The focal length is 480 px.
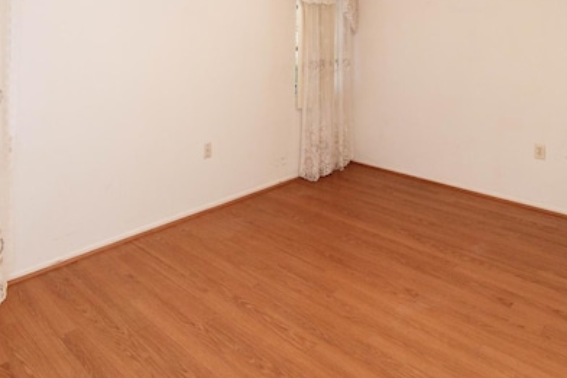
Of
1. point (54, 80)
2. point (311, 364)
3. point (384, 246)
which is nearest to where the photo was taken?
point (311, 364)

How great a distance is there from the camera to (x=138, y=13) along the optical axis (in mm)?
3015

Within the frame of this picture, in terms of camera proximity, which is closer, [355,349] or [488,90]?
[355,349]

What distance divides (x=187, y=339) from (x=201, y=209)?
63.2 inches

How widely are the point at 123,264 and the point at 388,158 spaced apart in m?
2.96

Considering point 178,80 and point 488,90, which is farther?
point 488,90

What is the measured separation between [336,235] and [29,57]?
2.28 m

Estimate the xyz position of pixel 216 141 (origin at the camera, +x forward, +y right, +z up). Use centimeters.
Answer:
(381, -55, 39)

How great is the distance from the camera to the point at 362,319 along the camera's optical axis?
8.27 feet

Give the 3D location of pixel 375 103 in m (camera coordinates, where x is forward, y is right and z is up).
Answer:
(4.91, 0.93, 0.88)

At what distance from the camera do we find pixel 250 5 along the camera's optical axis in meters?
3.81

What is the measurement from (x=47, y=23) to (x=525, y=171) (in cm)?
373

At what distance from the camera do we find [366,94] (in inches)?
195

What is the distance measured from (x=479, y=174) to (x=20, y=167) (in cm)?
365

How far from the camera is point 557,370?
2.20m

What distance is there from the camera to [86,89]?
2838 millimetres

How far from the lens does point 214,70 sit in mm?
3645

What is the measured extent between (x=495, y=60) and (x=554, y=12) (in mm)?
544

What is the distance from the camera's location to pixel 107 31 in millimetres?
2873

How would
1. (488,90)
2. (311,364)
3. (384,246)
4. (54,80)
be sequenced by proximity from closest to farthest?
(311,364)
(54,80)
(384,246)
(488,90)

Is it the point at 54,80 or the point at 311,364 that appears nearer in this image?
the point at 311,364

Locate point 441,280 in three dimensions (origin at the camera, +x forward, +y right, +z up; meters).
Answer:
(2.91, 0.92, -0.52)

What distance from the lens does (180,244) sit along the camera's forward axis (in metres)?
3.26
